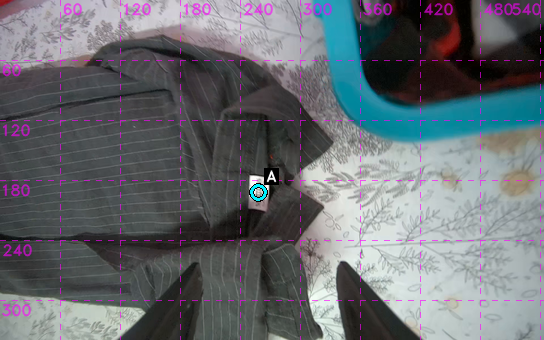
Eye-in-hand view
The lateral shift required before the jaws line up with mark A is 8 mm to the left.
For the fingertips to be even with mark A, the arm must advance 99 mm.
